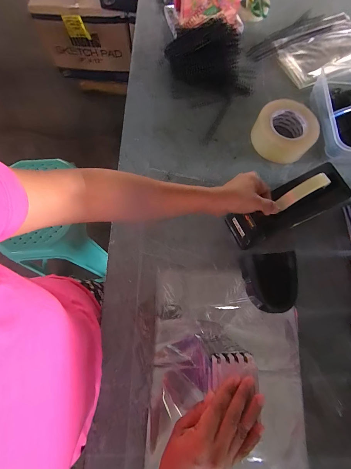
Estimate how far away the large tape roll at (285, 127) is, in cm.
52.8
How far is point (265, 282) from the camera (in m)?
0.409
